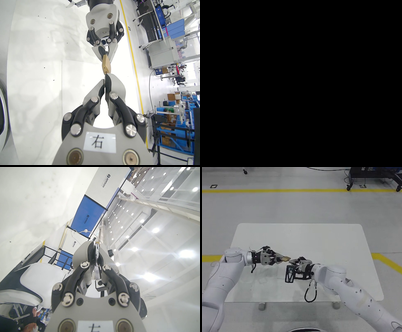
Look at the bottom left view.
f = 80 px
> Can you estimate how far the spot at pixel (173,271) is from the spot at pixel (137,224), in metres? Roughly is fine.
approximately 6.4 m
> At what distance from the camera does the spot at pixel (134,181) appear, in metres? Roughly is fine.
approximately 10.8 m
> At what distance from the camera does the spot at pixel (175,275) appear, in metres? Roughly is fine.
approximately 5.1 m
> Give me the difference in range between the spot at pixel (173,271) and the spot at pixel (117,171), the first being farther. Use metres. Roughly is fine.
approximately 3.1 m
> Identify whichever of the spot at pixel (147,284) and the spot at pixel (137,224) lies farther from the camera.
the spot at pixel (137,224)
